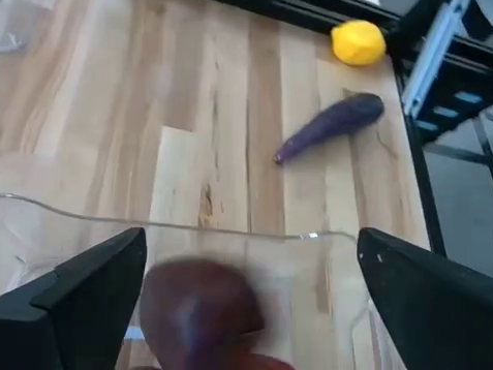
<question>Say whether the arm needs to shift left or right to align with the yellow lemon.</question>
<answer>Right</answer>
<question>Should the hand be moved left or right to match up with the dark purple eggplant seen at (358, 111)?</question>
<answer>Right</answer>
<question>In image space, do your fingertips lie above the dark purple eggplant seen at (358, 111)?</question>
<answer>No</answer>
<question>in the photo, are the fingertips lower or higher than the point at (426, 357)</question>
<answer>Higher</answer>
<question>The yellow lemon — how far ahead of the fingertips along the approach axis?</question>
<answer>~376 millimeters</answer>
